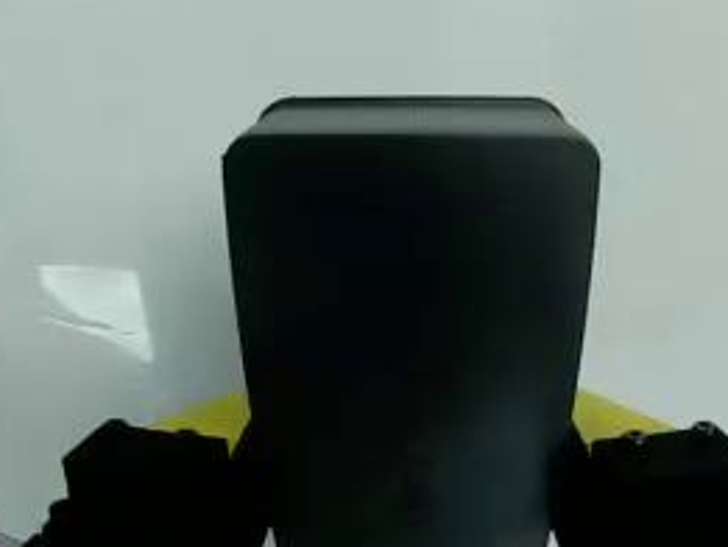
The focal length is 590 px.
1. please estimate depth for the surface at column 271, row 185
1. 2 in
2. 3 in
2.
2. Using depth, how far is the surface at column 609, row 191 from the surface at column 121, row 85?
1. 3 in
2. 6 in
2.
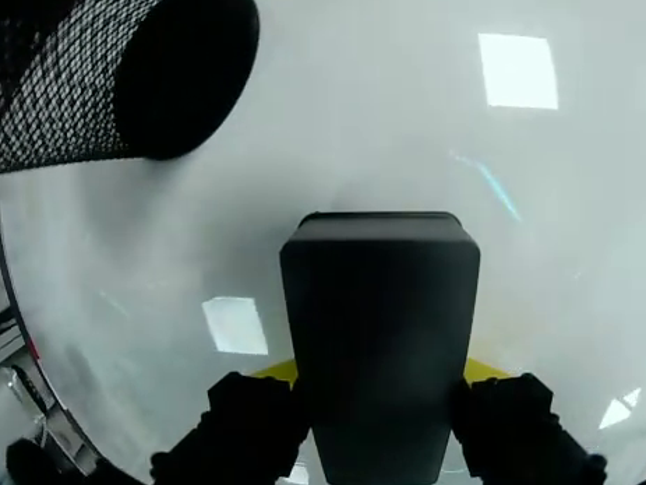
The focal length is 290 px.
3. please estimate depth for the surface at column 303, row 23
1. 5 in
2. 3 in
2.
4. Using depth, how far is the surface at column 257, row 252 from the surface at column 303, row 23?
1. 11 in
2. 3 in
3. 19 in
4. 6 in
2.
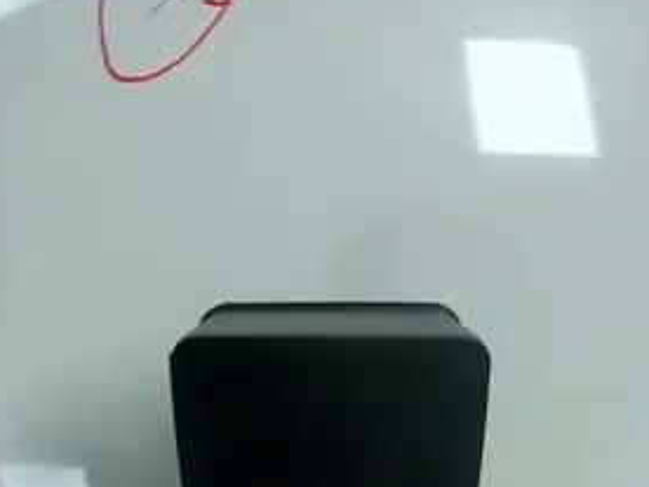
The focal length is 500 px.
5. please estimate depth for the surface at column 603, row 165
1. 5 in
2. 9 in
1.
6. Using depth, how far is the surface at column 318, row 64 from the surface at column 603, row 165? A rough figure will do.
3 in.
